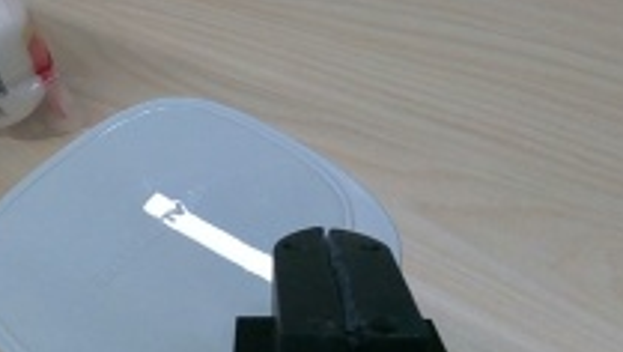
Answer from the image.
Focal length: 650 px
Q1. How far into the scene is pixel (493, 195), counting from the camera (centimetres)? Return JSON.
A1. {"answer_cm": 27.9}

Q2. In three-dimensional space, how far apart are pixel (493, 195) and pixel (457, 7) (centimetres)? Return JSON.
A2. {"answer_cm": 13.5}

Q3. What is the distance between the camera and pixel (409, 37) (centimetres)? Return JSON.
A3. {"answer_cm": 35.5}

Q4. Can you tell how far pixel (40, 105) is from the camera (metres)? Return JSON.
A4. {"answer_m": 0.313}

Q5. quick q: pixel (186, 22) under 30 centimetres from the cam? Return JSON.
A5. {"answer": false}

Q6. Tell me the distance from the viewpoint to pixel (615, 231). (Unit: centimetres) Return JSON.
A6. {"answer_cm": 26.3}

